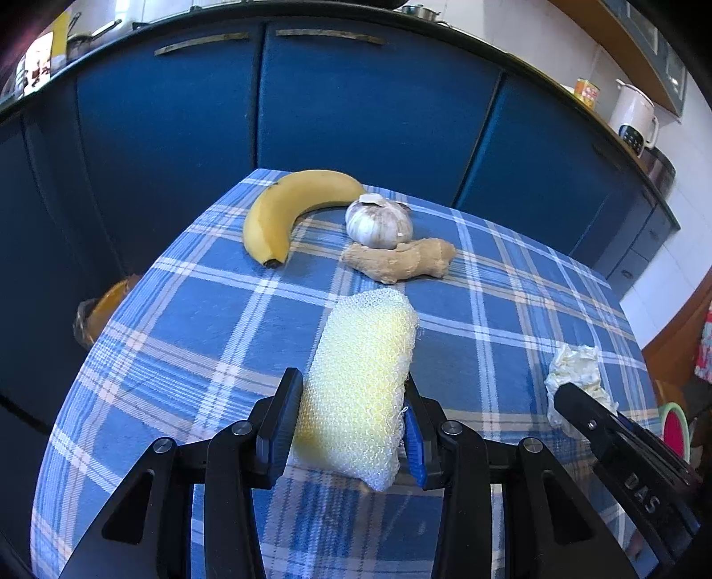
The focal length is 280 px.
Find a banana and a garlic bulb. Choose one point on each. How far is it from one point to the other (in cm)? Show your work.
Banana: at (276, 214), depth ≈ 18.8 cm
Garlic bulb: at (378, 223), depth ≈ 20.1 cm
Offset in the image plane ≈ 7.6 cm
Depth offset = 20.1 − 18.8 = 1.3 cm
Total distance = √(offset in the image plane² + depth offset²) = √(7.6² + 1.3²) = 7.7 cm
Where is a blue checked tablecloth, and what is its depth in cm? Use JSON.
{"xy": [200, 321], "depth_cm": 15.1}
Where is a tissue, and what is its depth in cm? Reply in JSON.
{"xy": [574, 365], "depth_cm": 12.9}
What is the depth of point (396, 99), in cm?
33.5
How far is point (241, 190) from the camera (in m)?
0.262
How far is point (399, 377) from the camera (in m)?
0.101
